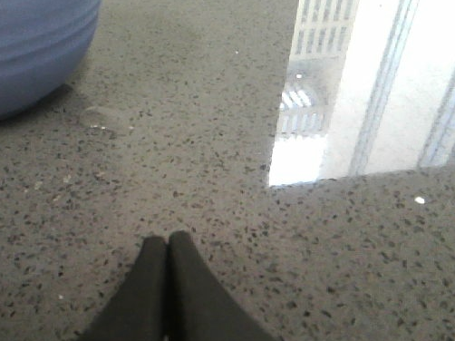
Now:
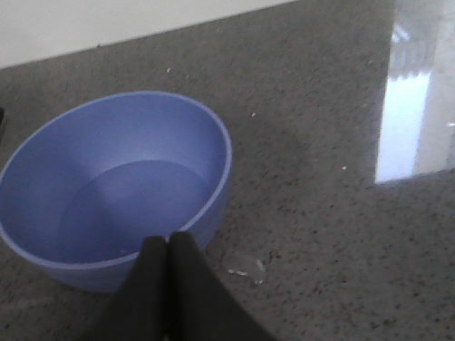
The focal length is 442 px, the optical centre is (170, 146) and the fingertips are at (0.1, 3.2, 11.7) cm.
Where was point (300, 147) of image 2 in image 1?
[193, 36]
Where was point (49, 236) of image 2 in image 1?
out of view
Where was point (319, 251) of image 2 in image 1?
[197, 111]
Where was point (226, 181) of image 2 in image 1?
out of view
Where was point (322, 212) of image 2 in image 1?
[206, 83]
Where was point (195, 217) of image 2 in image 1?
out of view
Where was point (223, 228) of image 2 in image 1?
[89, 91]
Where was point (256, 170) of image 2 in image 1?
[142, 50]
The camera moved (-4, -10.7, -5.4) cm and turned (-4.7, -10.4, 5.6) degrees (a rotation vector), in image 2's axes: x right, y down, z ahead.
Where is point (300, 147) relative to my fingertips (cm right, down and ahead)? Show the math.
In image 1: (193, 36)
Lens distortion: small
Corrected for the turn = (193, 36) rotated by (4.7, 10.4, -5.6) degrees = (263, -13)
Shift in y = -13 - 147 = -160 px
Pixels from centre = -13 - 146 = -159 px
Depth = (focal length · move down - pixels from centre · move ahead) / shift = (442 · (-10.7) - (-159) · (-5.4)) / (-160) = (-4729.4 - 858.6) / (-160) = -5588 / (-160) = 34.9 cm
Right of the camera = (x - centre x) · depth / focal length = (300 - 170) · 34.9 / 442 = 10.3 cm
Down from the camera = (y - centre y) · depth / focal length = (147 - 146) · 34.9 / 442 = 0.1 cm
Offset = (right, down, depth) - fingertips = (10.3, 0.1, 34.9) - (0.1, 3.2, 11.7) = (10.2, -3.1, 23.2) cm
Between the fingers? no
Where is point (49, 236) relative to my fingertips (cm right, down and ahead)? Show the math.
In image 1: out of view, so can't triangulate
Estimated depth ≈ 30.5 cm
Right of the camera = (x - centre x) · depth / focal length = (49 - 170) · 30.5 / 442 = -8.3 cm
Down from the camera = (y - centre y) · depth / focal length = (236 - 146) · 30.5 / 442 = 6.2 cm
Offset = (right, down, depth) - fingertips = (-8.3, 6.2, 30.5) - (0.1, 3.2, 11.7) = (-8.4, 3.0, 18.8) cm
Between the fingers? no
